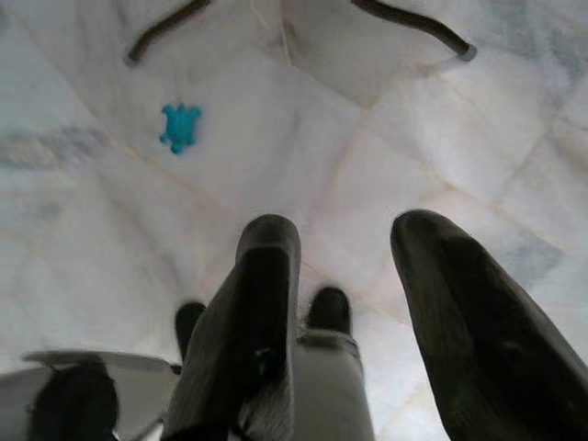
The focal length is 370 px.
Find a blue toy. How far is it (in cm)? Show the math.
Pixel: (180, 128)
Endpoints: (178, 154), (181, 104)
Size in the image = √((181 - 178)² + (154 - 104)²) = 50 px
Real size ≈ 9.1 cm
Distance from the camera = focal length × real size / size in the image = 370 × 9.1 / 50 = 67.3 cm
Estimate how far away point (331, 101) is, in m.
0.669
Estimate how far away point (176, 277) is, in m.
0.661
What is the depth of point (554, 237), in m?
0.626
